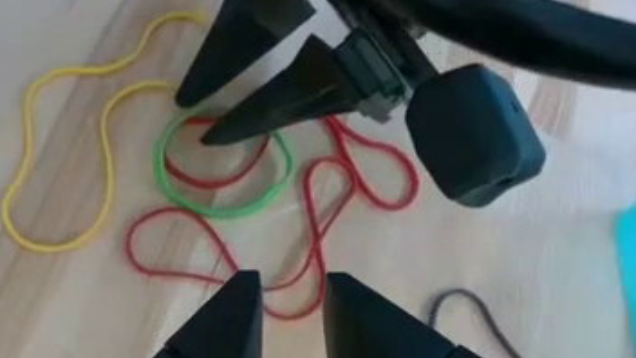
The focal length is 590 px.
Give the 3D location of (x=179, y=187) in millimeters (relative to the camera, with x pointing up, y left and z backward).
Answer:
(-4, 60, -250)

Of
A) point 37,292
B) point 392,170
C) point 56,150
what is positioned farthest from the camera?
point 392,170

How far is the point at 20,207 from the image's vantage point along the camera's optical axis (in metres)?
0.221

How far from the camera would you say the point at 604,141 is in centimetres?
36.7

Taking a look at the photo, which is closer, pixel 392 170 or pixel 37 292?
pixel 37 292

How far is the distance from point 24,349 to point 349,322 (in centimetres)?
16.6

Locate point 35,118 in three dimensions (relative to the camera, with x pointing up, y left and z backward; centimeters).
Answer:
(2.6, 11.8, -23.5)

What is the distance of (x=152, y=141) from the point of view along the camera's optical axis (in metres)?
0.253

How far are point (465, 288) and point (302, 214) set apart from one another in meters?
0.089

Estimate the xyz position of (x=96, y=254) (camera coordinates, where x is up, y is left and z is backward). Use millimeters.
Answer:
(-30, 89, -227)

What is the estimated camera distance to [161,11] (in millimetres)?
278

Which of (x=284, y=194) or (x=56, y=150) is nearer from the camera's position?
(x=56, y=150)

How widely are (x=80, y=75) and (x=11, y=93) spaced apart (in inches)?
1.18

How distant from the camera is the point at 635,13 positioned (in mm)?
425

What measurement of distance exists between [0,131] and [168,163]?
7.0cm

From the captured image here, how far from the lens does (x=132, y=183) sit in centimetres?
24.3

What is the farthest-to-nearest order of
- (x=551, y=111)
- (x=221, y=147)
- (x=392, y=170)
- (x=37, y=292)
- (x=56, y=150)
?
(x=551, y=111) → (x=392, y=170) → (x=221, y=147) → (x=56, y=150) → (x=37, y=292)

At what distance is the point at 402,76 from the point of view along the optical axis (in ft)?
0.731

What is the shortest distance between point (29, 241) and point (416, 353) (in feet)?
0.618

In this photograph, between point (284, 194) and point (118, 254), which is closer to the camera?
point (118, 254)

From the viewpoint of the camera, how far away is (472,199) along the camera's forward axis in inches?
8.37

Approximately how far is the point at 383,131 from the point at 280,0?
93 millimetres

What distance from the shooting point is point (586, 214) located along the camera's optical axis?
1.117ft
